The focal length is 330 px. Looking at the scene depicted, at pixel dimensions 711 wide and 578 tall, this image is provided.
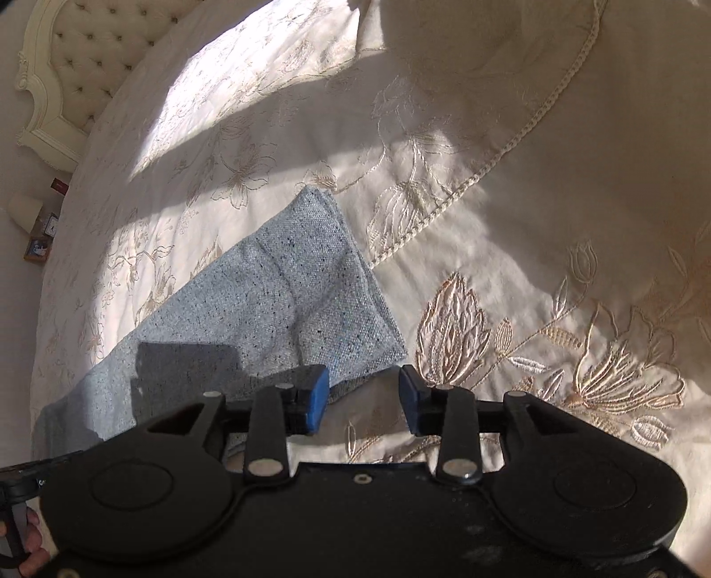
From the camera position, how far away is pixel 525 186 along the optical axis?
0.153 metres

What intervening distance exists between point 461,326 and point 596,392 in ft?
0.234

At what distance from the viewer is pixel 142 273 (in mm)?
321

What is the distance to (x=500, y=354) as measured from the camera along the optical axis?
5.48 inches

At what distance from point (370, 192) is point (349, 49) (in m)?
0.197

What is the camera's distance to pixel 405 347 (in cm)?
16.3

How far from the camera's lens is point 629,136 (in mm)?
109

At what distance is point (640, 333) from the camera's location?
0.339 ft

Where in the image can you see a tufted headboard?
(76,58)

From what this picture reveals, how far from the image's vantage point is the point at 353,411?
0.546 ft

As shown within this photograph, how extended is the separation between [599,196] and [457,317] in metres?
0.093

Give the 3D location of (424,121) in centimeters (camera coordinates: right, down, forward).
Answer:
(4.0, -11.7, 20.5)

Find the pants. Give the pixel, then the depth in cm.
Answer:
(289, 303), 20.8 cm

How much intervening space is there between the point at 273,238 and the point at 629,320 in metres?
0.218

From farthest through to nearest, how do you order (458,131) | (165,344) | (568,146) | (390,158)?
(165,344), (390,158), (458,131), (568,146)

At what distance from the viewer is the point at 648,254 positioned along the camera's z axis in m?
0.107

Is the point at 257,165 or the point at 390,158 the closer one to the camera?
the point at 390,158

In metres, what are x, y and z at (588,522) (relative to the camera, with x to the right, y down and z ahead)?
(0.036, 0.037, 0.035)

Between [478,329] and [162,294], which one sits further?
[162,294]
